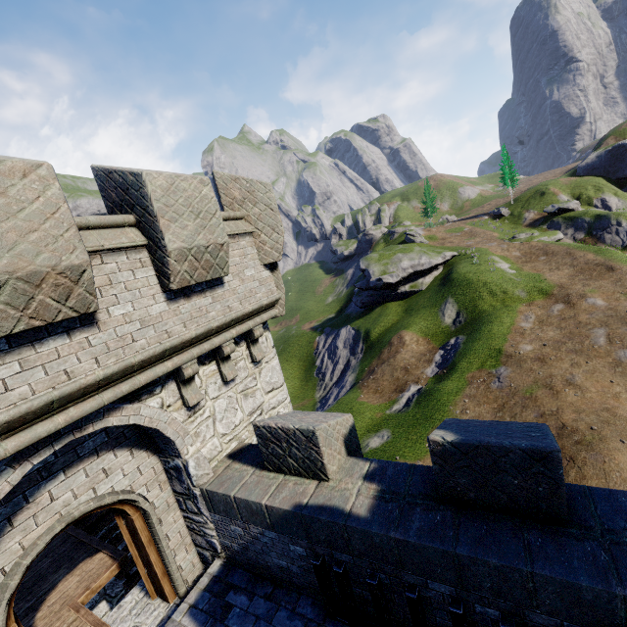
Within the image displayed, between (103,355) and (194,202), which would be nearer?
(103,355)

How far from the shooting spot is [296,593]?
17.0 ft

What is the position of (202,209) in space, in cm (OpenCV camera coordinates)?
(-195, -183, 550)

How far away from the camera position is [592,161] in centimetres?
5616

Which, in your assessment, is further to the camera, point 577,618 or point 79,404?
point 79,404

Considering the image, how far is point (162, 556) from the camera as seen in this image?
231 inches

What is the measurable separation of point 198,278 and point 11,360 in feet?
8.75

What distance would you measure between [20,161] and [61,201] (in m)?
0.49

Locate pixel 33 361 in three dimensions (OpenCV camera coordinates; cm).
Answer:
(-331, 57, 371)

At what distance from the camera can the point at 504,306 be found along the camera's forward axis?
31906 mm

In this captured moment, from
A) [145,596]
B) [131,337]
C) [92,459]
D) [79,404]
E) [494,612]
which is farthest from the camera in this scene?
[145,596]

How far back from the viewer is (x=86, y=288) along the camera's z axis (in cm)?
393

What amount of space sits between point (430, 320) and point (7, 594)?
37.6 m

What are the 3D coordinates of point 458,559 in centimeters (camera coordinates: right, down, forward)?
(163, 278, 354)

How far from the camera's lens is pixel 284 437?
521 centimetres

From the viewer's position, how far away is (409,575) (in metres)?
3.95

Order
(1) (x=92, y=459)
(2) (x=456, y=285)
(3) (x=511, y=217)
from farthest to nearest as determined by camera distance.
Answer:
1. (3) (x=511, y=217)
2. (2) (x=456, y=285)
3. (1) (x=92, y=459)

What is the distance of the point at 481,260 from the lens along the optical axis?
40.0 m

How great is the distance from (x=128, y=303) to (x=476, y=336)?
31.1 meters

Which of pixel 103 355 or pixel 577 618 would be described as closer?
pixel 577 618

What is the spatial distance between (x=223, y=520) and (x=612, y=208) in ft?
221

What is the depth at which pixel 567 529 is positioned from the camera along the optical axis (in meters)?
3.44

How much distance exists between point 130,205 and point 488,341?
3012 centimetres
